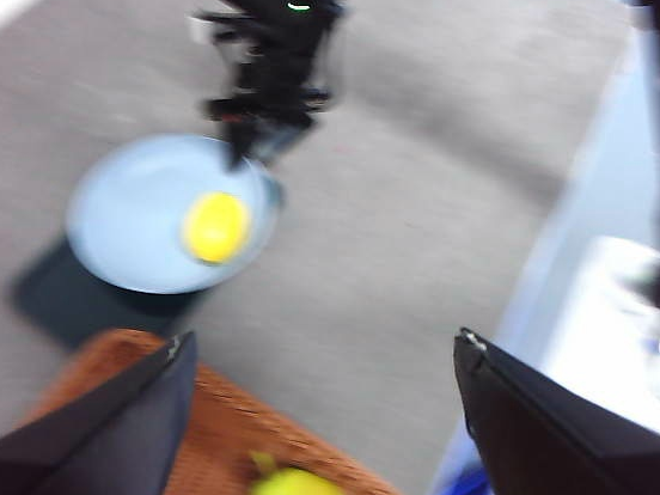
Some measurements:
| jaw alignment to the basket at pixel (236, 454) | 0.08m to the left, 0.26m down |
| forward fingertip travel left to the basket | 0.25m |
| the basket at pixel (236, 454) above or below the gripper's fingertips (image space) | below |
